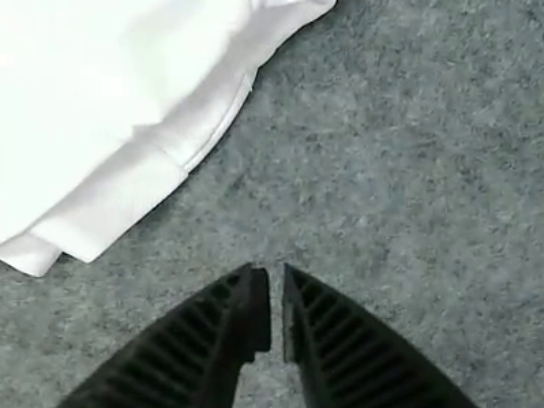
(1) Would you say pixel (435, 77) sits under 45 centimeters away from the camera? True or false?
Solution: True
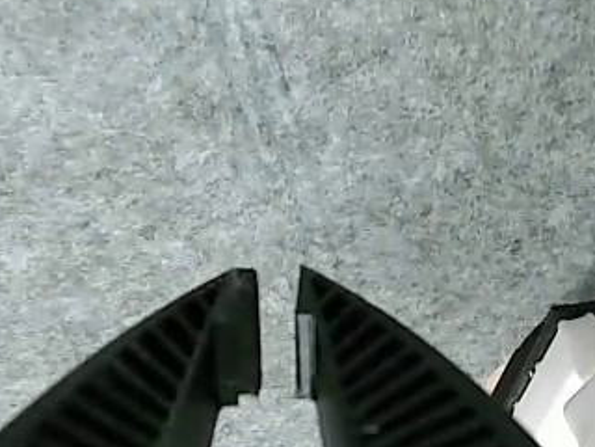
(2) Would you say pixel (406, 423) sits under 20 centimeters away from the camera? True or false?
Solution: True
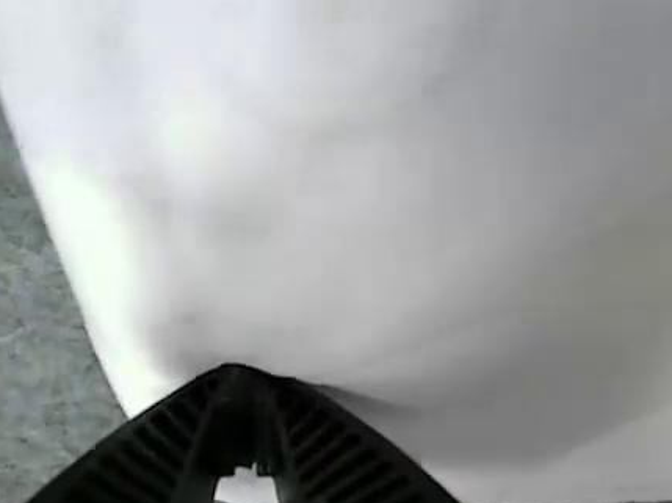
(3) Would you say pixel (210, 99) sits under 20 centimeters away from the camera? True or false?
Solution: True
